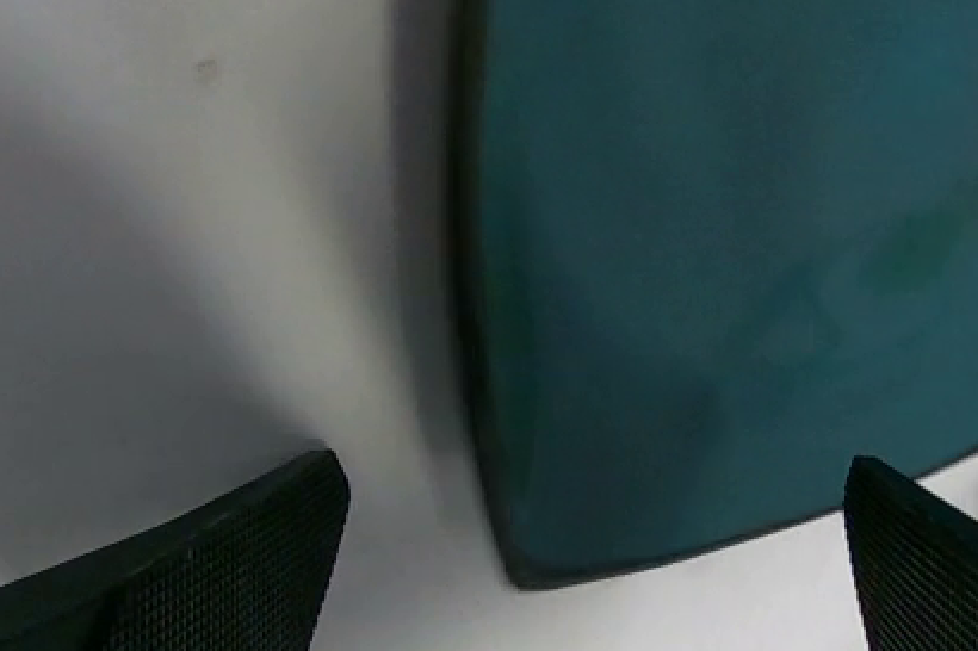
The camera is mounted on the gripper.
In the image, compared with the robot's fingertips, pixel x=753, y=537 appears lower.
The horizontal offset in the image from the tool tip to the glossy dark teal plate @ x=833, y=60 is 4 cm right.
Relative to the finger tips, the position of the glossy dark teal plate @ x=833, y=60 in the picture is higher.
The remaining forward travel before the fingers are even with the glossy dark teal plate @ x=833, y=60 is 5 cm.
